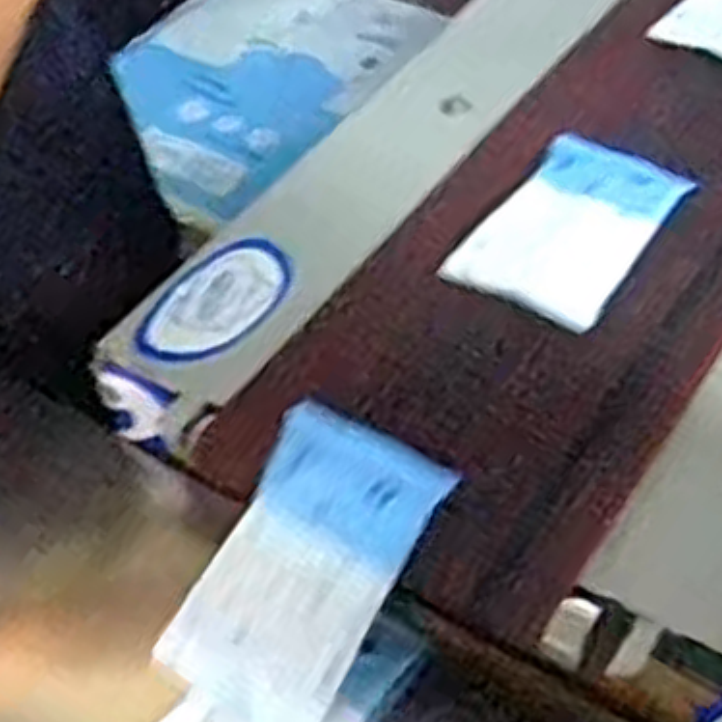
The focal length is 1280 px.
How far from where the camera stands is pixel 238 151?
1.18 m

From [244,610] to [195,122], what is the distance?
2.345ft

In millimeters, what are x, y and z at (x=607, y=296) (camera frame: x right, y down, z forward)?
(128, -34, 661)

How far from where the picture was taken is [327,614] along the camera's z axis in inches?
22.56

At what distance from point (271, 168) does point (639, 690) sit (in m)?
0.70

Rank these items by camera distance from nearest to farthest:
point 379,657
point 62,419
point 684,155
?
point 379,657 < point 684,155 < point 62,419

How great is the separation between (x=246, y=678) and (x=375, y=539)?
8.2 centimetres

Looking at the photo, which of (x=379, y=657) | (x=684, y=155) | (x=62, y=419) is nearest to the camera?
(x=379, y=657)

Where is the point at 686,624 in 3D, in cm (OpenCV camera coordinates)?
(15.3, 12.3, 60.6)

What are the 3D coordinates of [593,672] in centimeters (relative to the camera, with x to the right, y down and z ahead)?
(10.7, 14.2, 59.6)

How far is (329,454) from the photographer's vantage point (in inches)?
23.65

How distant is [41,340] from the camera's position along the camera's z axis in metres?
0.89

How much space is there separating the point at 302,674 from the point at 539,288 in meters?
0.23

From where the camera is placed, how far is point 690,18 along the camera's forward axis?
2.837ft

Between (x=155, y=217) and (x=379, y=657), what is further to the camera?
(x=155, y=217)

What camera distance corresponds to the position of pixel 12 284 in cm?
87.8

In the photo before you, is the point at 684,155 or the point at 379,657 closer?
the point at 379,657

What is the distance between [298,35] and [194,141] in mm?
198

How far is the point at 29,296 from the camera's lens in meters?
0.89

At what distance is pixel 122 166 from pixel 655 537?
472 millimetres

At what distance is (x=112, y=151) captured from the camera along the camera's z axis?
2.924ft

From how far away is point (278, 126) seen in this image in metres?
1.19
